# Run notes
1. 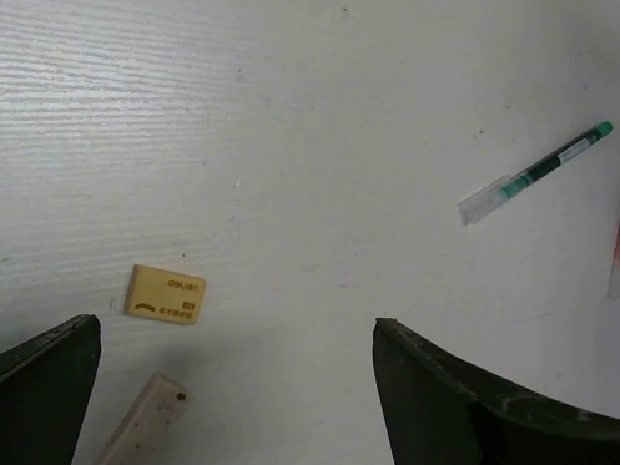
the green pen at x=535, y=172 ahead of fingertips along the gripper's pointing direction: 170 mm.
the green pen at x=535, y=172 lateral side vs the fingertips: Right.
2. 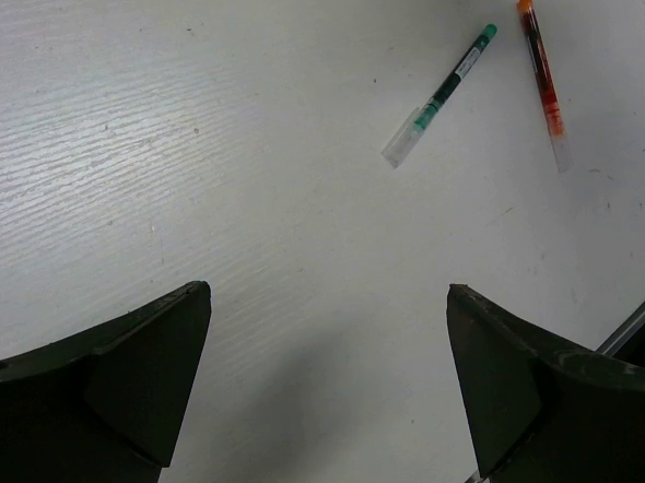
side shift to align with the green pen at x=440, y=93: Right 72 mm.
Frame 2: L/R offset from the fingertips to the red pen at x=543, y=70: Right 167 mm.
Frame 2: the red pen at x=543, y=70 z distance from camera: 344 mm.
